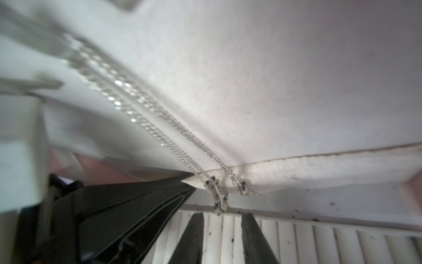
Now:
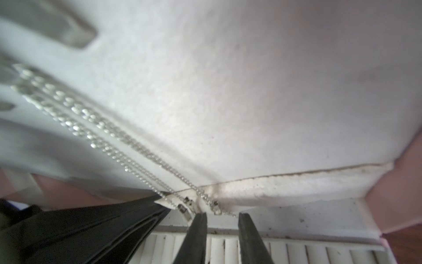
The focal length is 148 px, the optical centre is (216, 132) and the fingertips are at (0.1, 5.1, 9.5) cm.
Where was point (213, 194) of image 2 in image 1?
[240, 174]
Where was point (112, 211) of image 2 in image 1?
[145, 188]
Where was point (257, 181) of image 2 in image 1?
[288, 162]
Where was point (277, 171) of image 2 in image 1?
[311, 151]
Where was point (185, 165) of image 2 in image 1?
[214, 145]
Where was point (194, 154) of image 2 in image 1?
[226, 132]
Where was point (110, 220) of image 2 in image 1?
[143, 196]
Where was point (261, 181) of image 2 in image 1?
[292, 161]
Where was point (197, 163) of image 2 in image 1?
[226, 142]
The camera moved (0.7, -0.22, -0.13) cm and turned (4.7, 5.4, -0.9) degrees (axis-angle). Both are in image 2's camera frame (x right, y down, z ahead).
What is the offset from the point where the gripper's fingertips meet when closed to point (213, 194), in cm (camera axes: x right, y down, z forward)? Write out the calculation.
Match in image 1: (240, 174)
Lens distortion: small, but non-square pixels can throw off triangulation
Depth by eye ≈ 10.6 cm
Right of the camera ≈ -0.2 cm
Down from the camera ≈ 4.1 cm
From the fingertips = (right, down, depth) - fingertips = (-0.2, 4.1, 10.6) - (0.1, 5.1, 9.5) = (-0.3, -1.0, 1.1) cm
Is that point where the fingertips would close? maybe
